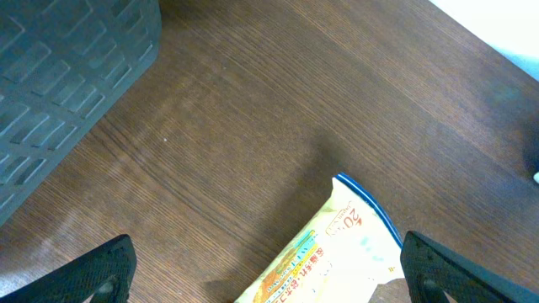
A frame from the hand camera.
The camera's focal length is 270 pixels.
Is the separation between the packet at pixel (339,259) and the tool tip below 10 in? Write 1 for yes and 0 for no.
1

